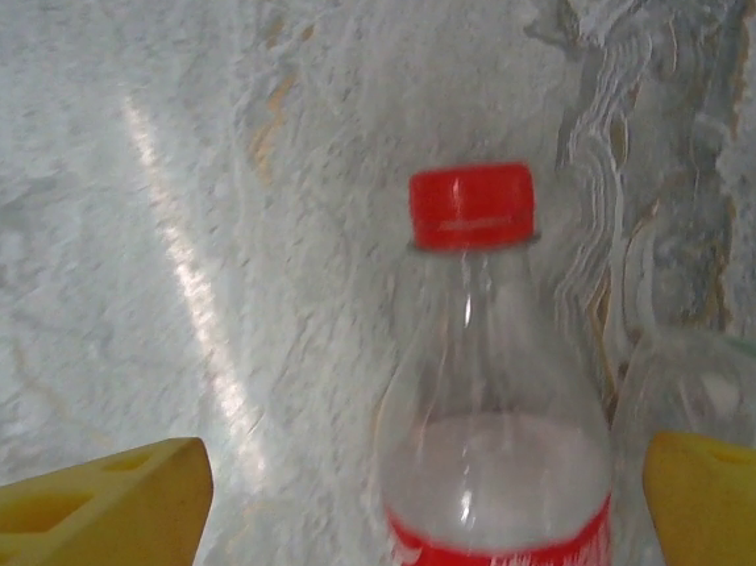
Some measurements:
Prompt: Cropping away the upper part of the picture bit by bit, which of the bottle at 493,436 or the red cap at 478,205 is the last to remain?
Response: The bottle

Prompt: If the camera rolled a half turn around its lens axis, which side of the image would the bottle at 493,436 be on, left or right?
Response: Left

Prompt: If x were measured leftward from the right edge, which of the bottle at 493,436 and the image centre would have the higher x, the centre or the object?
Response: The centre

